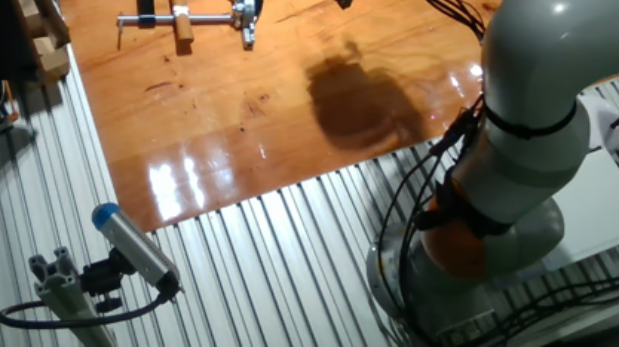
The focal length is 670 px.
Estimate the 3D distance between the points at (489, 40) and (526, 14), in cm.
5.3
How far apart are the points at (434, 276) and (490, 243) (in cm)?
11.0
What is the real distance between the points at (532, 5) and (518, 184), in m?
0.26
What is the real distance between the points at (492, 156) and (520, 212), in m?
0.09
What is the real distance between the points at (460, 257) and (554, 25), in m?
0.39
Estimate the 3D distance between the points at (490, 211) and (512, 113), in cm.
18.0
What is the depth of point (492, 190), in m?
0.89
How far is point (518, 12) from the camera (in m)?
0.73
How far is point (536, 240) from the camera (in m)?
0.97
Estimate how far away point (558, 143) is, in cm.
80.5
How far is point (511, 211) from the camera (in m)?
0.89
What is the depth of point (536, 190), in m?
0.86
